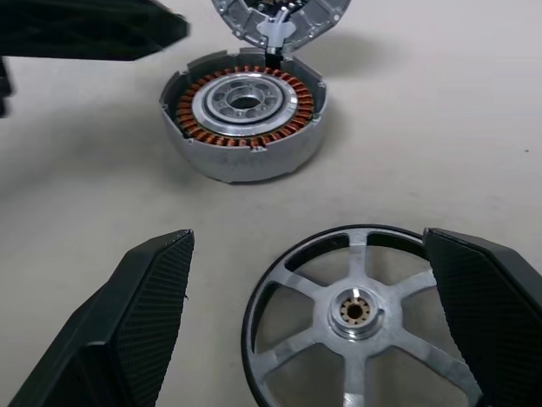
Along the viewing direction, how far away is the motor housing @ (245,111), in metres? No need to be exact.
about 0.19 metres
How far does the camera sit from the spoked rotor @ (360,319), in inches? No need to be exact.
about 5 inches
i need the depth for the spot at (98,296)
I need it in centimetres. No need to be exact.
about 6 centimetres
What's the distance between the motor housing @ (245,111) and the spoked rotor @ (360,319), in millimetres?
about 124 millimetres
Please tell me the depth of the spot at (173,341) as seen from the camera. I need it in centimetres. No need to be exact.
about 8 centimetres
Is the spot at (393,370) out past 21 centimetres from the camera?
no
